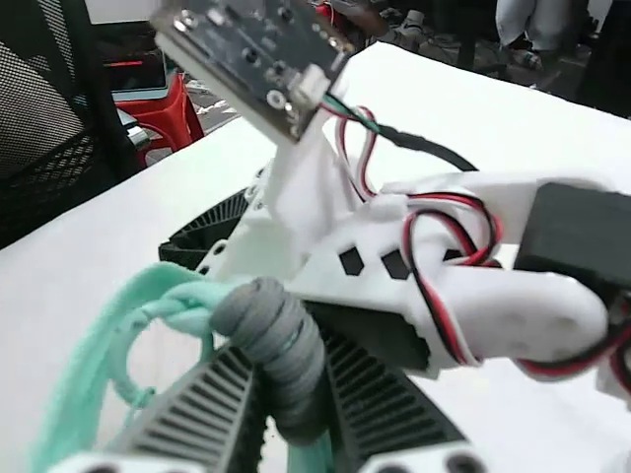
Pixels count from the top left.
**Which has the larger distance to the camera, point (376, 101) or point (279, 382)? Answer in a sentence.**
Given point (376, 101) and point (279, 382), the farther one from the lens is point (376, 101).

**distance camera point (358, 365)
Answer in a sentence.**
The camera is separated from point (358, 365) by 10.9 centimetres.

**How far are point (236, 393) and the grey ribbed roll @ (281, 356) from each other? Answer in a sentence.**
A straight line from point (236, 393) to the grey ribbed roll @ (281, 356) would be 1.3 centimetres long.

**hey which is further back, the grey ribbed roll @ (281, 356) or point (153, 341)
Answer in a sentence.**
In this photo, of the grey ribbed roll @ (281, 356) and point (153, 341), the more distant one is point (153, 341).

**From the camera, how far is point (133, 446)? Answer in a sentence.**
The range from the camera to point (133, 446) is 8.5 centimetres.

